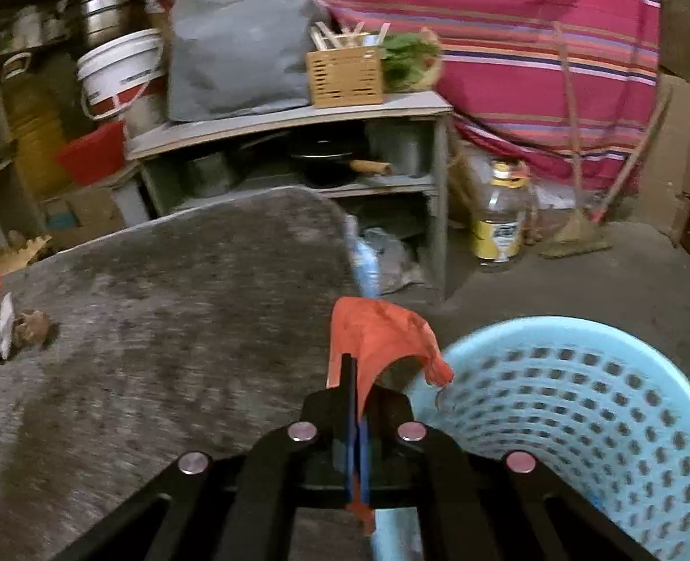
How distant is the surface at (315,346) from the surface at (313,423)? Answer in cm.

17.1 cm

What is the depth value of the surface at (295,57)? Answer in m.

0.661 m

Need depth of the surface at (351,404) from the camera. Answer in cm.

9.3 cm

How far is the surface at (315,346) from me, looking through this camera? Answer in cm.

25.6 cm

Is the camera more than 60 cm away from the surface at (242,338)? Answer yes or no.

no

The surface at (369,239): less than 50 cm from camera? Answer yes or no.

no

